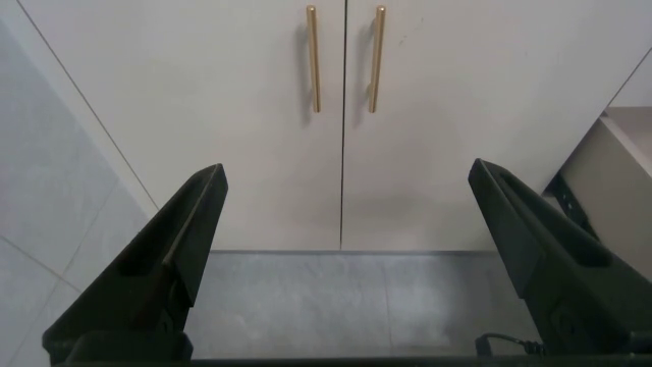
The cupboard doors at (255, 153) appears at a camera distance of fifty-five centimetres.
The distance separating the point at (362, 124) and the point at (396, 219) is roughly twenty-seven centimetres.
From the viewpoint, the point at (396, 219) is farther than the point at (362, 124) by approximately twenty centimetres.
The point at (468, 101) lies at roughly forty-eight centimetres from the camera.
The distance between the lens and the point at (500, 91) is forty-six centimetres.
The point at (341, 347) sits seventy-five centimetres from the camera.
